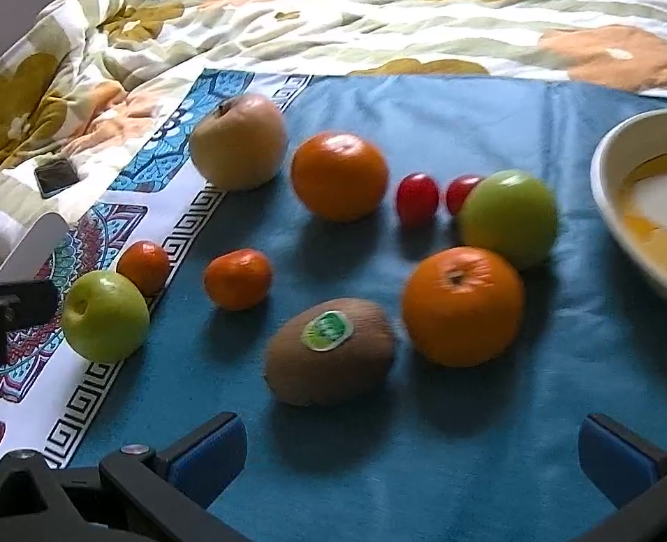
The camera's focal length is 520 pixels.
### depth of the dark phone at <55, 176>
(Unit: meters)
The camera is 0.892 meters from the dark phone at <55, 176>.

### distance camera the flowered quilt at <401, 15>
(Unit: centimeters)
It's about 103.2 centimeters away.

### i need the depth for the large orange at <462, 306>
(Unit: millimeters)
The depth is 226 millimeters.

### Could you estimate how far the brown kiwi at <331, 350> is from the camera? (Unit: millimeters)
Maybe 232 millimeters.

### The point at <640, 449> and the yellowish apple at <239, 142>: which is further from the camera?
It would be the yellowish apple at <239, 142>.

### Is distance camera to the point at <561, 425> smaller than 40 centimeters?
Yep.

